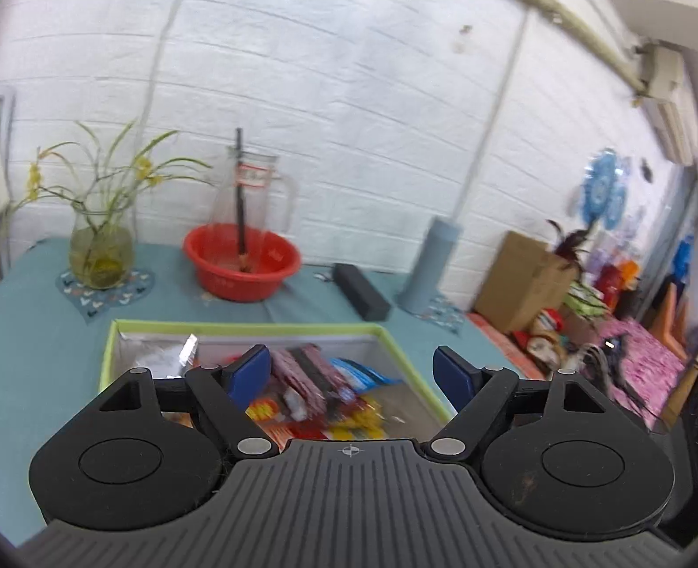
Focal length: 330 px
### which is nearer, the blurred dark red wrapper @ (304, 381) or the white brick wall @ (348, 107)
blurred dark red wrapper

### which is nearer, the spot at (347, 449) or the shallow green-rimmed box @ (108, 350)
spot at (347, 449)

### How far away from the viewer does the red bowl @ (242, 262) sit (metres)? Number only.
0.510

### how far away is the black bar-shaped case @ (362, 290) from the camera in this shot
(Unit: metres) Number only.
0.571

